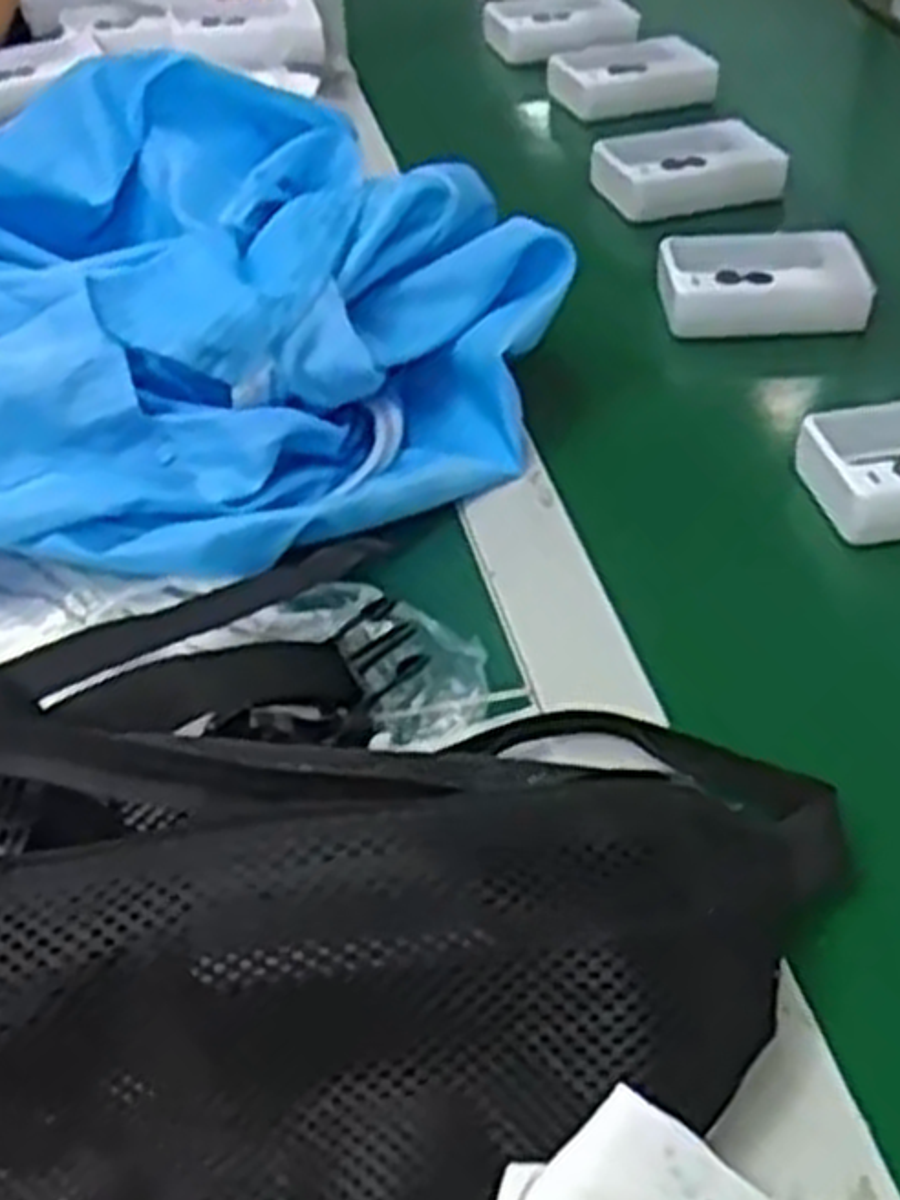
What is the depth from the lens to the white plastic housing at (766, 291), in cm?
71.0
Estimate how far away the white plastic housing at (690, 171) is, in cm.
81.4
